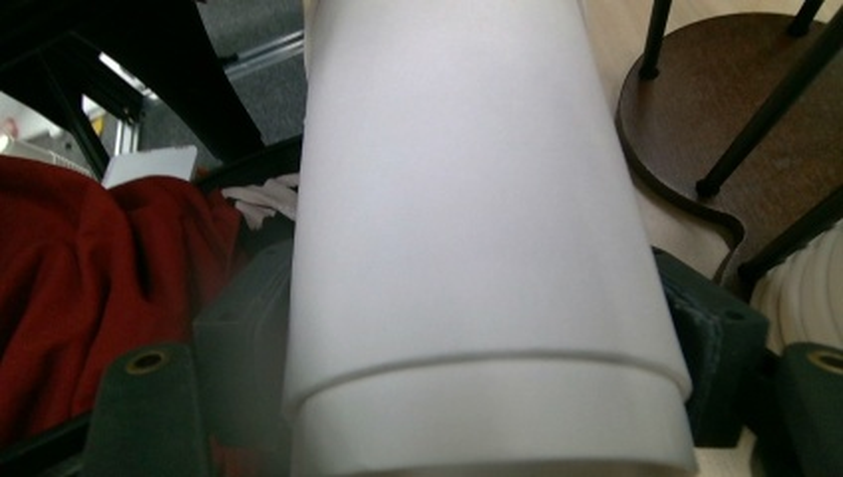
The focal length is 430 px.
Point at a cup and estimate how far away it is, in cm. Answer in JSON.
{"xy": [468, 229], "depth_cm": 5.7}
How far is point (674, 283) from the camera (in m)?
0.072
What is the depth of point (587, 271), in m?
0.058
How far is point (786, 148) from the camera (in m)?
0.175
